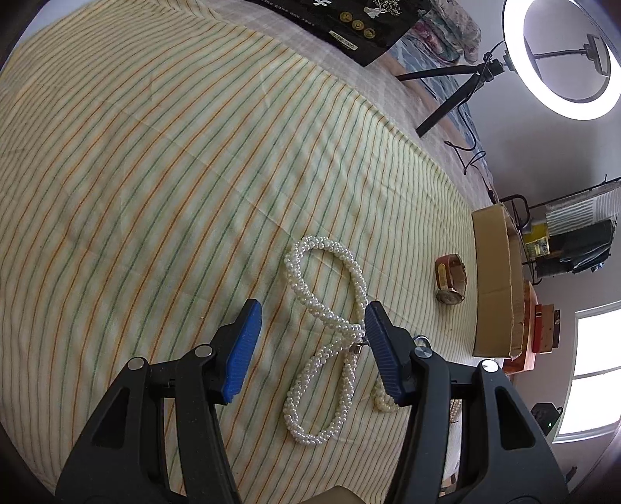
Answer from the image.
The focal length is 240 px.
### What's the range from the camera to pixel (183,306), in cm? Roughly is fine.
10 cm or so.

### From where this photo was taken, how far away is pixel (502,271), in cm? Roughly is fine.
About 28 cm from the camera.

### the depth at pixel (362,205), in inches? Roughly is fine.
7 in or so.

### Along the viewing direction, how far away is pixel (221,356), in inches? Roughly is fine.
Looks like 3 in.

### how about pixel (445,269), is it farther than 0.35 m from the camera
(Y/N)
N

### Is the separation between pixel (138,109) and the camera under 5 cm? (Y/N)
N

